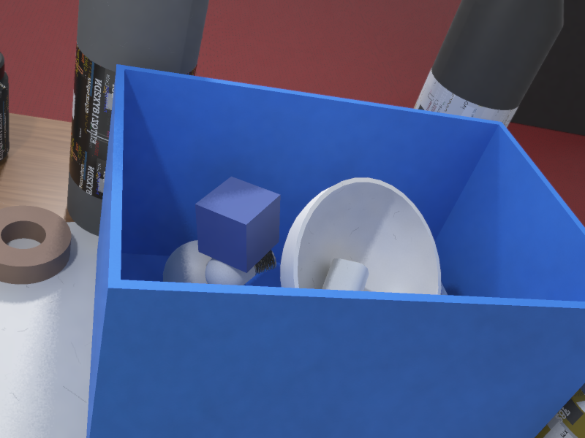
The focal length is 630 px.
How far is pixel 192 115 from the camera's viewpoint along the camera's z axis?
44.6 cm

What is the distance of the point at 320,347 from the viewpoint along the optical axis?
0.326 meters

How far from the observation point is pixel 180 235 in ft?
1.700

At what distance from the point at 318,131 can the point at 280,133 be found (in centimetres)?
2.9

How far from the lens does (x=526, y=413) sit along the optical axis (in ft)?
1.370

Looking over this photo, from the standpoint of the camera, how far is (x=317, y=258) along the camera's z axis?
43.9cm

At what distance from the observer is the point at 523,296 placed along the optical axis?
0.459m

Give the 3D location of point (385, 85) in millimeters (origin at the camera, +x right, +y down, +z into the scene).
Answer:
(356, -509, 2411)

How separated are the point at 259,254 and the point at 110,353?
155 millimetres

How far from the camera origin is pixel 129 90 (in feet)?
1.390

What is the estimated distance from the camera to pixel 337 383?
13.84 inches

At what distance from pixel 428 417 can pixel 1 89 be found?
0.421 meters

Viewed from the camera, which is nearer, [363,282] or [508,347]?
[508,347]

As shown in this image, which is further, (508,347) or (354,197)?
(354,197)

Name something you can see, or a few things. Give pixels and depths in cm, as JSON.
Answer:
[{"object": "cube", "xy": [238, 223], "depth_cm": 40.5}]

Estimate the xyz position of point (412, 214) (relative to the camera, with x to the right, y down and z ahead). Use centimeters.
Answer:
(8.3, -0.3, 44.1)

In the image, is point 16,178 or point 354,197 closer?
point 354,197

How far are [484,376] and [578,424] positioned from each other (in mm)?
96
